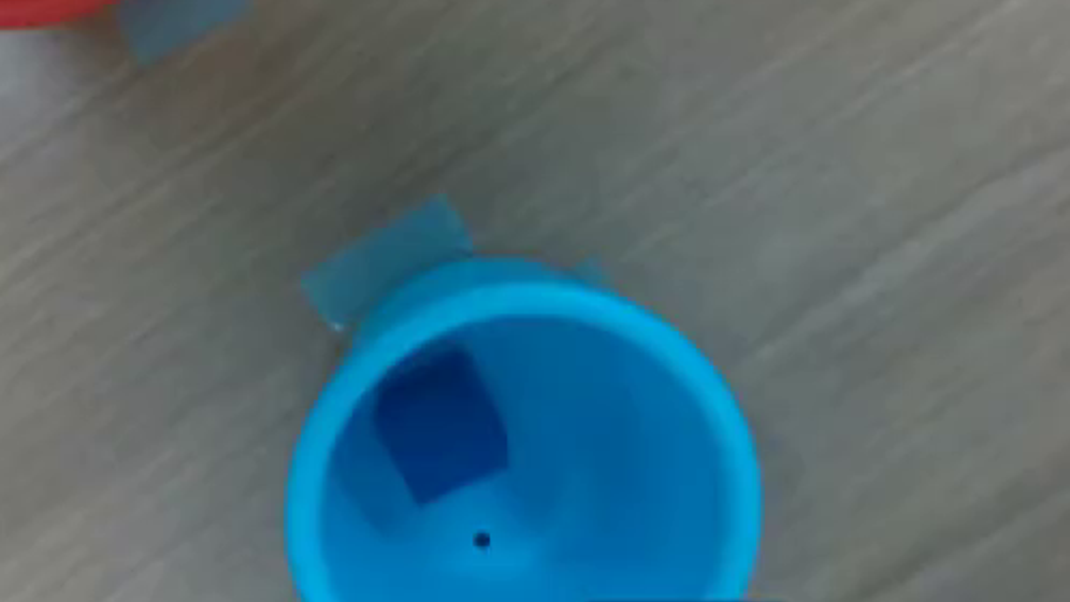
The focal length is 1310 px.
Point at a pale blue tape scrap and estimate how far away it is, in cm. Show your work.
Pixel: (426, 239)
Endpoints: (314, 307), (460, 220)
Apparent size = √((460 − 314)² + (307 − 220)²) = 170 px
True size ≈ 4.4 cm
Depth = focal length × true size ÷ apparent size = 1310 × 4.4 ÷ 170 = 33.9 cm
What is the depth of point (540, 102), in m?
0.33
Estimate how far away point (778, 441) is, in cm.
35.5
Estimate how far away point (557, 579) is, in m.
0.34
